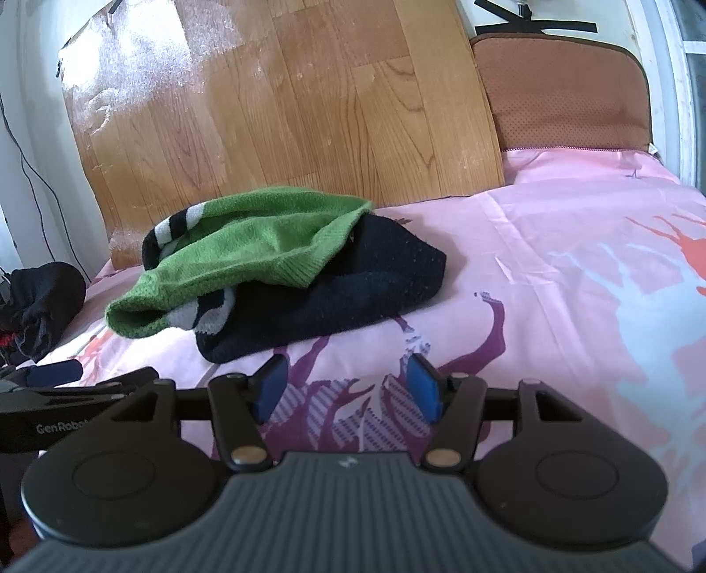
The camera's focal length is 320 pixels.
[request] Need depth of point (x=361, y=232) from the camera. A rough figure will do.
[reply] Around 0.30 m
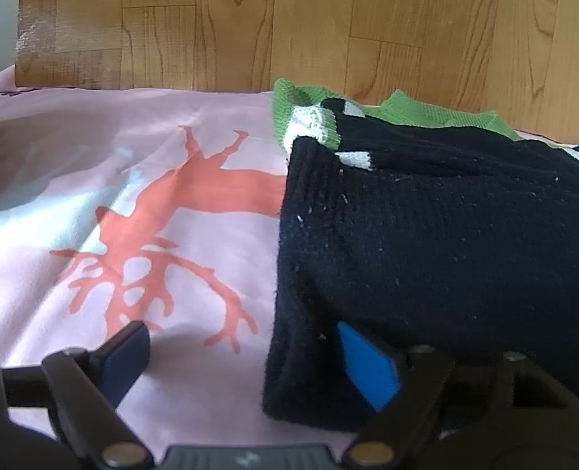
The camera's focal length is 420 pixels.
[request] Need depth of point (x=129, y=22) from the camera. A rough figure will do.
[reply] Around 0.41 m
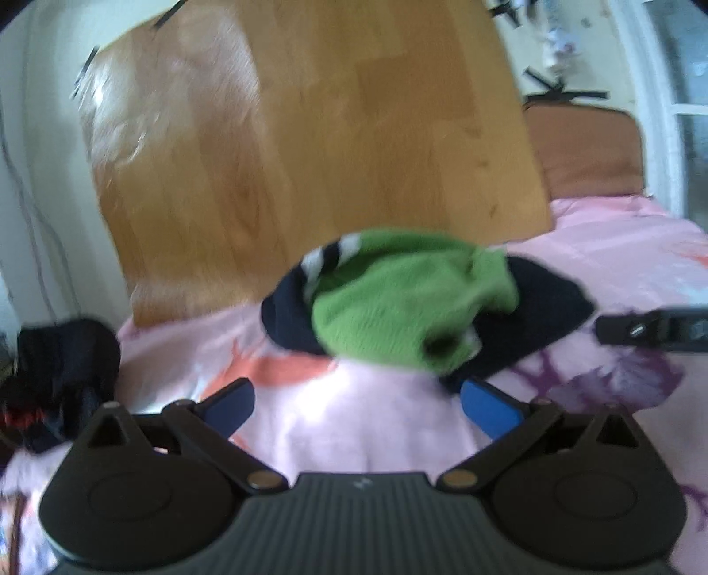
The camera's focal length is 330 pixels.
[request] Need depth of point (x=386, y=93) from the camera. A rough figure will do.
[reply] Around 0.43 m
